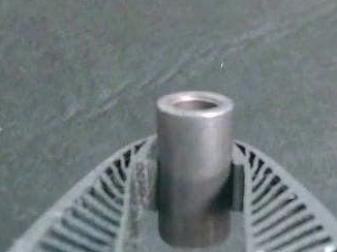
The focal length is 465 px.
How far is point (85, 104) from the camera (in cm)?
26.9
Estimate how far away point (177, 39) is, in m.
0.304
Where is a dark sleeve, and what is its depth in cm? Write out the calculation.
Position in the image: (193, 141)
Endpoints: (194, 248), (195, 91)
Size in pixels = sqrt((195 - 194)^2 + (248 - 91)^2) = 157 px
Actual size: about 4.1 cm
Depth = focal length * actual size / size in pixels = 465 * 4.1 / 157 = 12.1 cm
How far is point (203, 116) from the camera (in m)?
0.113
